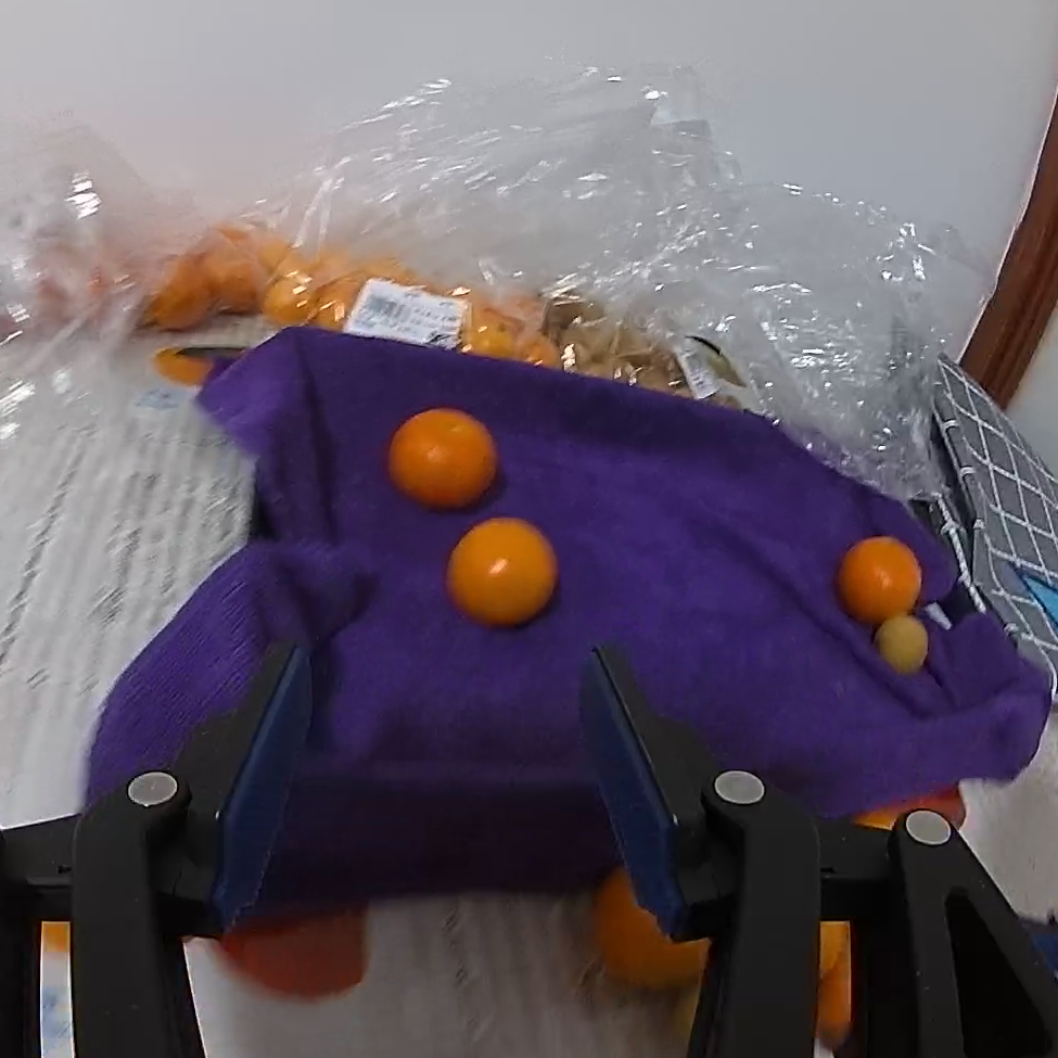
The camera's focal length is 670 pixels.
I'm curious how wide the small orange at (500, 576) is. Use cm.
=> 3.5 cm
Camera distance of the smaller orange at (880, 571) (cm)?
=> 25.3 cm
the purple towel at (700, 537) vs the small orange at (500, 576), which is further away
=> the purple towel
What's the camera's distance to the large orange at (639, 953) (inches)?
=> 4.7 in
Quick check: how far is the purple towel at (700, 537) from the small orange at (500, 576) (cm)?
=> 13.1 cm
